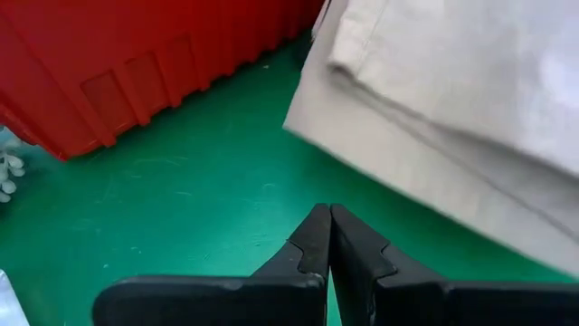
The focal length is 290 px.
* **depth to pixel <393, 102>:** 0.161 metres
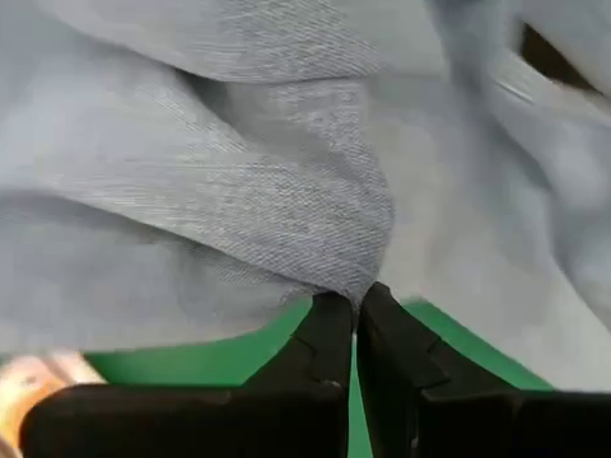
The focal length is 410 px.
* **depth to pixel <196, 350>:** 0.367 metres
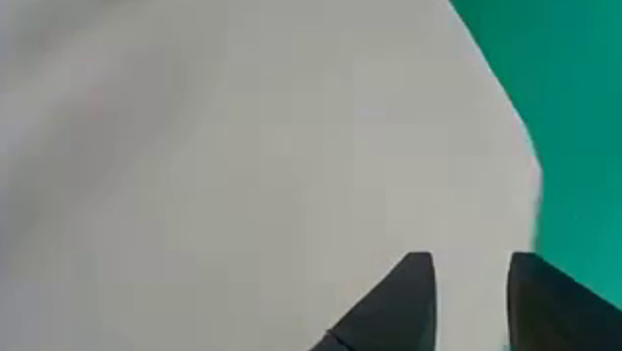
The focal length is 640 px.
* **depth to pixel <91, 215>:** 0.220 metres
